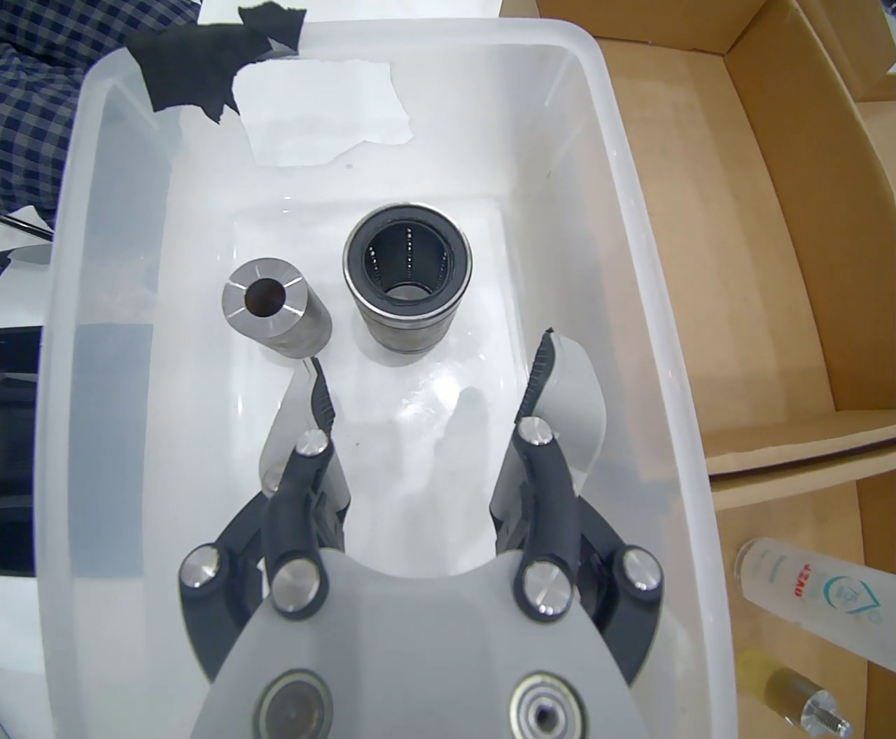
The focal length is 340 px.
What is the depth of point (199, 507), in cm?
17.0
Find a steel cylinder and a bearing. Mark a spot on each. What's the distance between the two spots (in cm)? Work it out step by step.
Steel cylinder: at (274, 304), depth ~ 15.5 cm
Bearing: at (408, 276), depth ~ 17.5 cm
Offset across the image ~ 6.3 cm
Depth offset = 17.5 - 15.5 = 2.0 cm
Total distance = sqrt(offset across the image**2 + depth offset**2) = sqrt(6.3**2 + 2.0**2) = 6.6 cm
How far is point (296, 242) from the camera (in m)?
0.202
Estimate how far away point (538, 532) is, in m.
0.065
